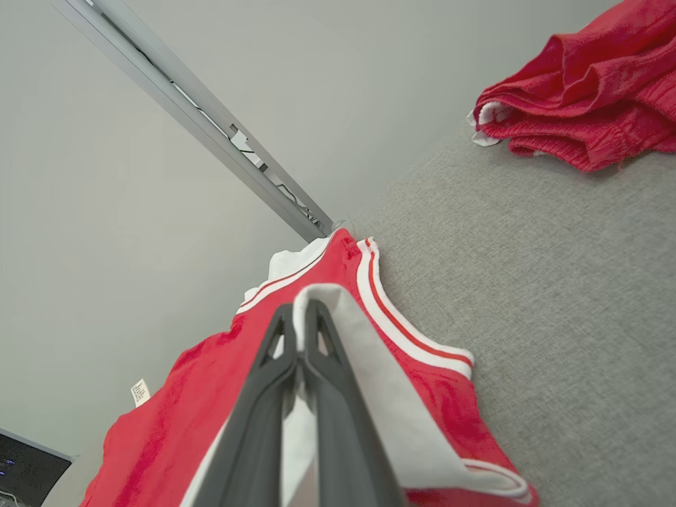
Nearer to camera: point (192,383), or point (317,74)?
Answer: Point (192,383).
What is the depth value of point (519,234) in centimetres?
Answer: Around 21.3 cm.
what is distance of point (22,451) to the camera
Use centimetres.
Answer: Around 118.1 cm.
